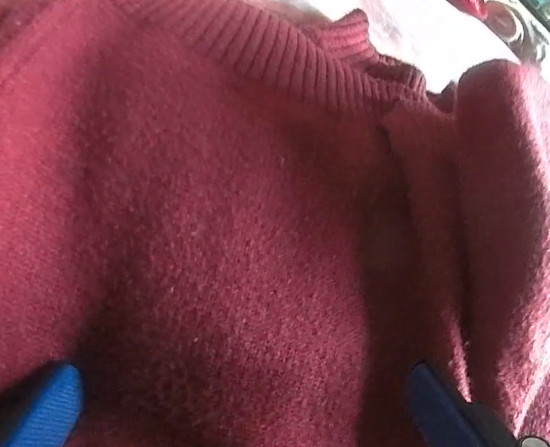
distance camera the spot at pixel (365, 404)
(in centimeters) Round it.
13 cm
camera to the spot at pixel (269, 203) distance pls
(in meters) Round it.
0.14 m
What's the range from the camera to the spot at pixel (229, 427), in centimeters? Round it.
11 cm
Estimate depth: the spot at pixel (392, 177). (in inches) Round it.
7 in
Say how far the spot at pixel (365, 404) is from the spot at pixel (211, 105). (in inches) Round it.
5 in
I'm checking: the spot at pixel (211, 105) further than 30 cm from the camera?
No
